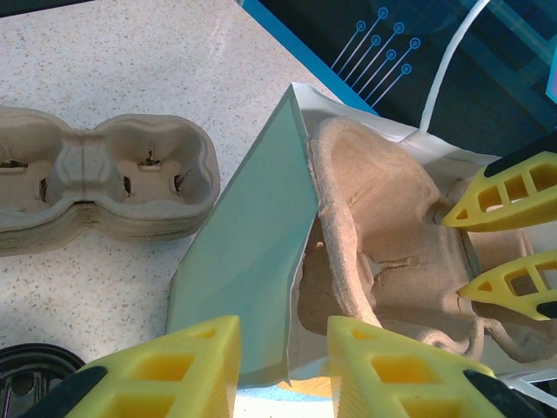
### In the image seen by the wrist camera, must the arm shift upward or downward to aim at the black lid at (31, 367)? Tell me briefly.
Down, toward the black lid at (31, 367).

### Need to know: does aligning with the black lid at (31, 367) require a leftward move of the jaws?
yes

### Determine if the end effector, advanced 200 mm along its pointing direction, would still be short of the black lid at (31, 367).
no

